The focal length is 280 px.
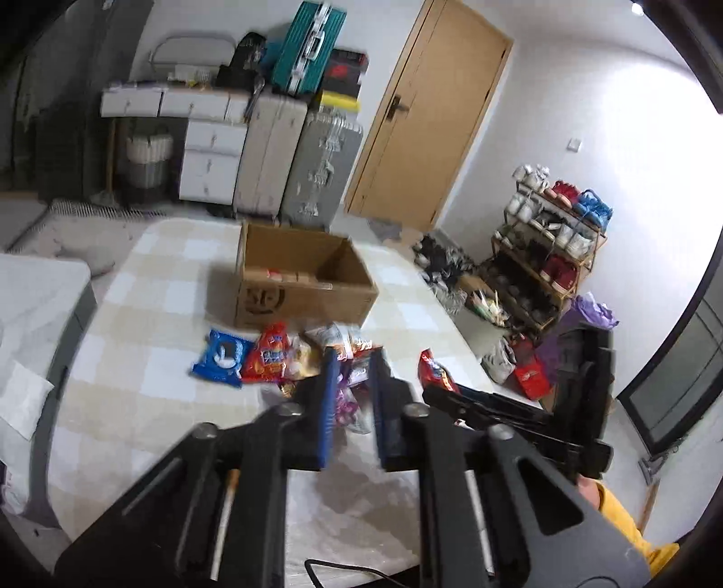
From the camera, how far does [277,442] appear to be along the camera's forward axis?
6.7 centimetres

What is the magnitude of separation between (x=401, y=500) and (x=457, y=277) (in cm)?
170.7

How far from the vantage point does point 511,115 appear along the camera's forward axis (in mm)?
1835

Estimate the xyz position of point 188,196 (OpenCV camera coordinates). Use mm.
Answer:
(-1018, -534, 1440)

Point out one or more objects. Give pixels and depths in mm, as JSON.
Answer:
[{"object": "open cardboard box", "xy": [307, 290], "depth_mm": 417}, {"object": "blue cookie pack", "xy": [222, 358], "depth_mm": 355}, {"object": "shoe rack", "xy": [547, 244], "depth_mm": 1466}, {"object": "red pack", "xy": [269, 358], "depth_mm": 374}]

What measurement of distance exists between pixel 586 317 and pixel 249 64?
2.319 metres

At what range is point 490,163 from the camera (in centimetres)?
207.3

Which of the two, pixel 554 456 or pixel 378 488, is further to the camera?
pixel 378 488

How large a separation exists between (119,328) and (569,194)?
211.6cm

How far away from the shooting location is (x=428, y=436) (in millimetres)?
67

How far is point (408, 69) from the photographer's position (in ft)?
5.593

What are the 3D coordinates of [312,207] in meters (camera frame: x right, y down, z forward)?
(-0.259, -0.484, 1.713)

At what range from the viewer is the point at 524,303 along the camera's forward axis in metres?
1.508

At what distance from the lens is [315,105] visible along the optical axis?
1.428m

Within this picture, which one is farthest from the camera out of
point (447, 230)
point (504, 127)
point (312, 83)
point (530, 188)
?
point (447, 230)

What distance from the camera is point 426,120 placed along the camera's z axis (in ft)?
6.673

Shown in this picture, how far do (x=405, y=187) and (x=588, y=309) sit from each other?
1816 mm

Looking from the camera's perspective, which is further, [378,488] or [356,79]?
[356,79]
